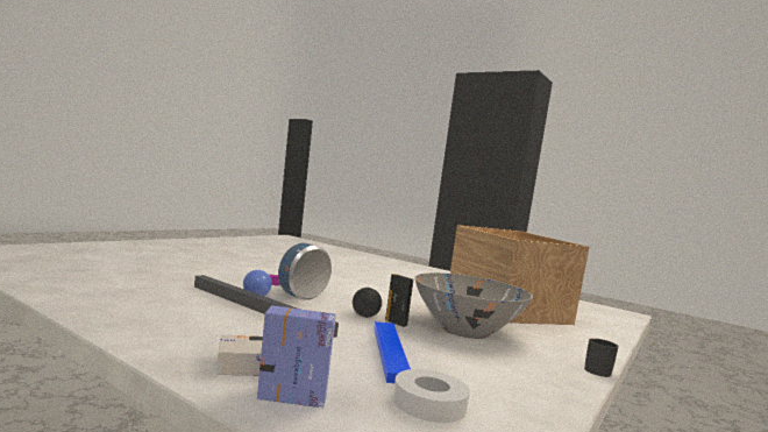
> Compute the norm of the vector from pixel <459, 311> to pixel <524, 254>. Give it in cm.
~19.1 cm
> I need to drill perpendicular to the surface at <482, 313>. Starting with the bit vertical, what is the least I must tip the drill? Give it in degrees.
~57°
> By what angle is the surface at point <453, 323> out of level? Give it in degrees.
~49°
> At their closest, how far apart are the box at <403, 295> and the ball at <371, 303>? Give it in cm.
~0.7 cm
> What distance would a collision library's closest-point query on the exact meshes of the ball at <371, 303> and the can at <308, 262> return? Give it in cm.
~7.7 cm
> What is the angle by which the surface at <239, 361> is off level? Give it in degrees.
~90°
